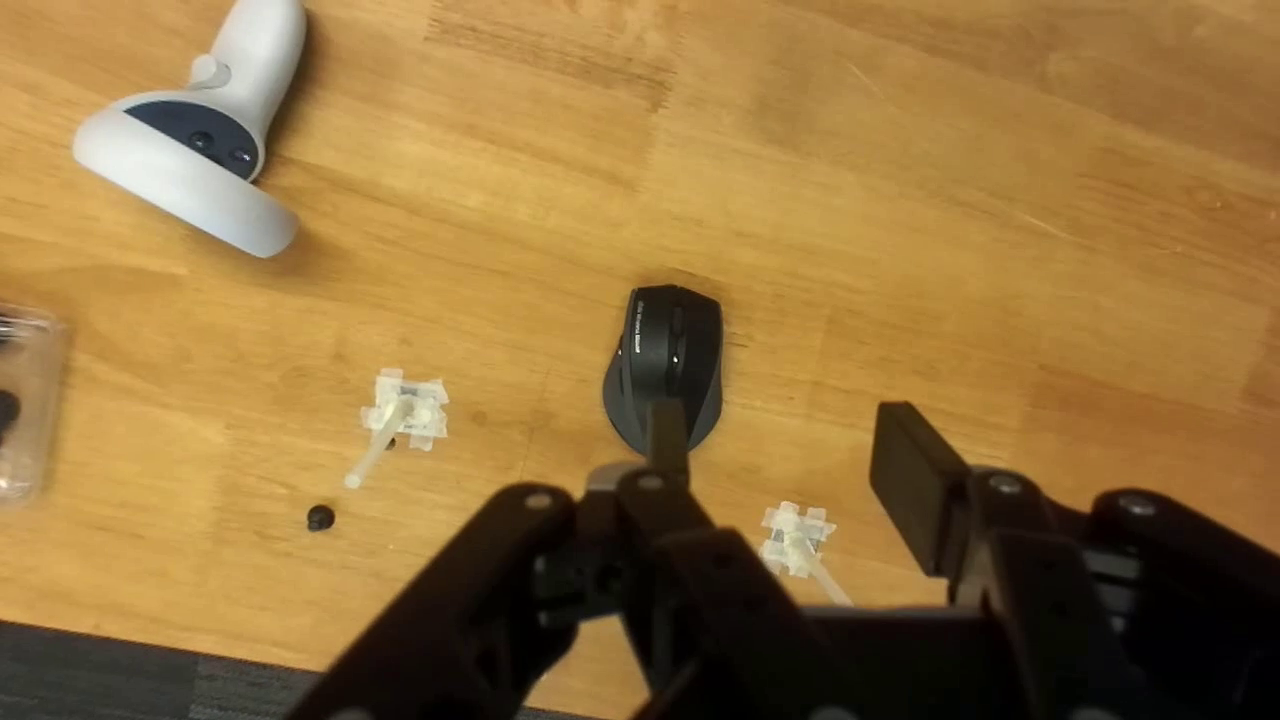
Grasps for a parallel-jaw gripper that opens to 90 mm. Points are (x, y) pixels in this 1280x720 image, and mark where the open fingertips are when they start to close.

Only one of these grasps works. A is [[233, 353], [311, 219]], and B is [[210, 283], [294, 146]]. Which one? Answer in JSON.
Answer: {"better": "B", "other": "slips"}

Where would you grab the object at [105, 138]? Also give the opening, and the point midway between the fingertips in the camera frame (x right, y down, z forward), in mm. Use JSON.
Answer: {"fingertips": [[173, 228], [229, 135]], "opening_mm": 50, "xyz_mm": [-202, -82, 335]}

